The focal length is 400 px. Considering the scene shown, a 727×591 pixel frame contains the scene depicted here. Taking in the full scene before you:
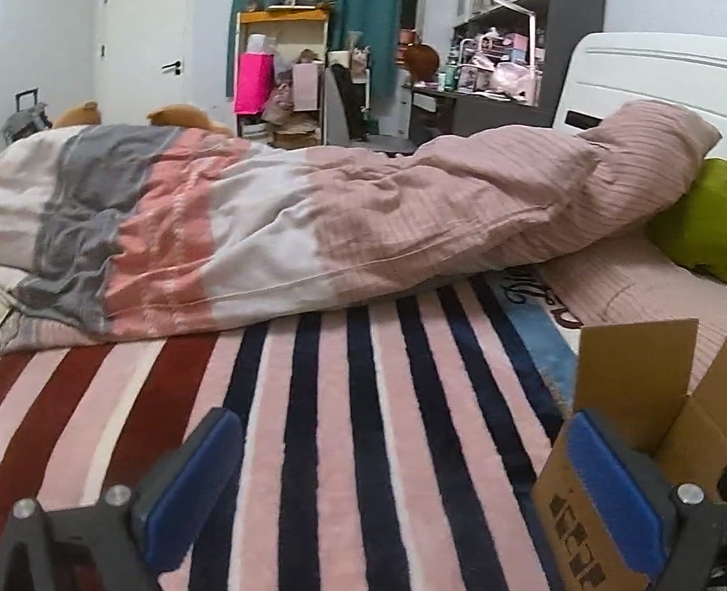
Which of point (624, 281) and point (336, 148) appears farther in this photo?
point (336, 148)

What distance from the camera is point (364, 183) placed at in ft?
1.89

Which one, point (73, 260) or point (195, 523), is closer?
point (195, 523)

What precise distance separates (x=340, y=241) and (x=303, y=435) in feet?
0.84

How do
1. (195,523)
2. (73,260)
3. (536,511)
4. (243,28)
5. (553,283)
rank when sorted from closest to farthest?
(195,523) < (536,511) < (73,260) < (553,283) < (243,28)

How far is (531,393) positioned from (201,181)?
554 mm

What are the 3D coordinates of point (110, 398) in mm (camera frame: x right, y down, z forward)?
(-291, 114, 373)

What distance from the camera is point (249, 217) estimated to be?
20.22 inches

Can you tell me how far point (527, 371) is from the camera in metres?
0.45

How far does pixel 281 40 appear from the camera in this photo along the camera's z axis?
7.466 feet

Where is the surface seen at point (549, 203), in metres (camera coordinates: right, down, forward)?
(0.250, -0.126, 0.483)

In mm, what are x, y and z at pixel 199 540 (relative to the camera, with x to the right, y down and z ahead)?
(-137, 194, 254)

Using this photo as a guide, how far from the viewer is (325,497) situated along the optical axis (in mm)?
305

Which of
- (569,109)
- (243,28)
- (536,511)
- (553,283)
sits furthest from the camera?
(243,28)

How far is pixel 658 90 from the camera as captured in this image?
74.2 centimetres

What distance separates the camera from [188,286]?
471 mm

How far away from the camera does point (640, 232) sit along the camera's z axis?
619 millimetres

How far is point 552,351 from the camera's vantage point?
479mm

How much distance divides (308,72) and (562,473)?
2538 mm

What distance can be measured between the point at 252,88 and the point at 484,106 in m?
1.60

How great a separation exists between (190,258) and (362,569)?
1.361ft

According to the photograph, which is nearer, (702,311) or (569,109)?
(702,311)

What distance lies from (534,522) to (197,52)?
125.94 inches
